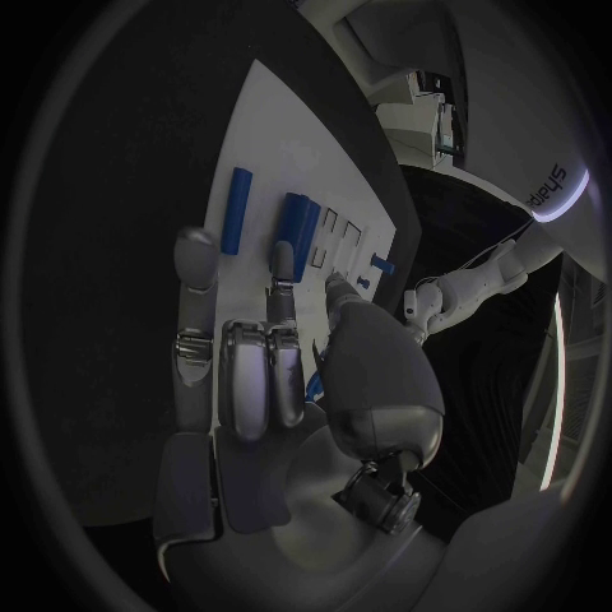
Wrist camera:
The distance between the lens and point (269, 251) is 16 centimeters.
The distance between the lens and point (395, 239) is 38 centimeters.
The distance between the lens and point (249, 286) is 16 centimeters.
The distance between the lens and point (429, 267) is 102 centimeters.
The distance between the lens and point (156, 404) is 13 centimeters.
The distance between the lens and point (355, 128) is 17 centimeters.
